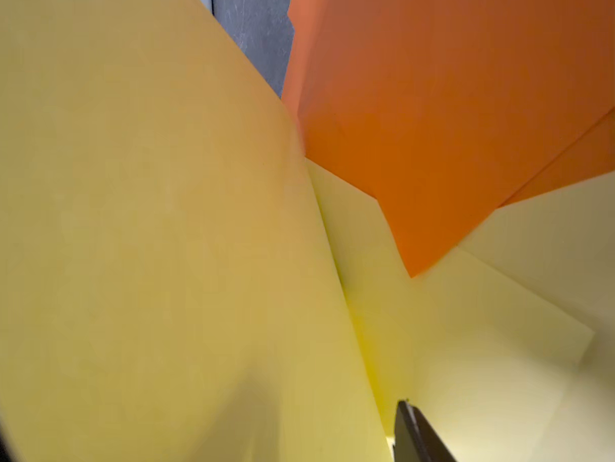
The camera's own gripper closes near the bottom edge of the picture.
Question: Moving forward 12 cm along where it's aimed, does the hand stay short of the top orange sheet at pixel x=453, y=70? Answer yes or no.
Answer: No.

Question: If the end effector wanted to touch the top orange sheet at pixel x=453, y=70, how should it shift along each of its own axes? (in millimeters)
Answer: Right 50 mm, up 86 mm and forward 72 mm.

